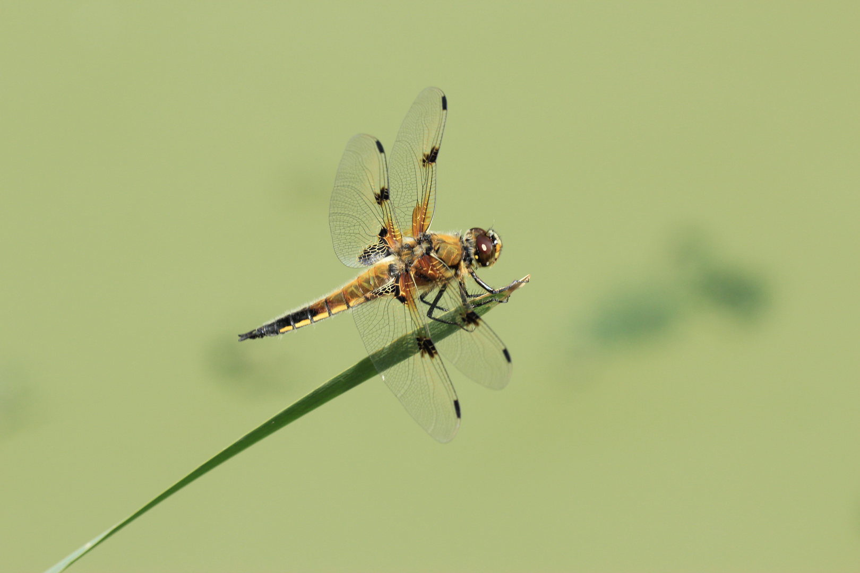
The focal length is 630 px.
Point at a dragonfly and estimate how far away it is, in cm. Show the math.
Position in the image: (409, 270)
Opposite edges: (376, 139), (443, 441)
Apparent size = √((443 − 376)² + (441 − 139)²) = 309 px
Physical size ≈ 4.9 cm
Distance from the camera = focal length × physical size / apparent size = 630 × 4.9 / 309 = 10.0 cm
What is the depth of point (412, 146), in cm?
10.5
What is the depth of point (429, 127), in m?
0.104
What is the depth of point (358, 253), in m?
0.105
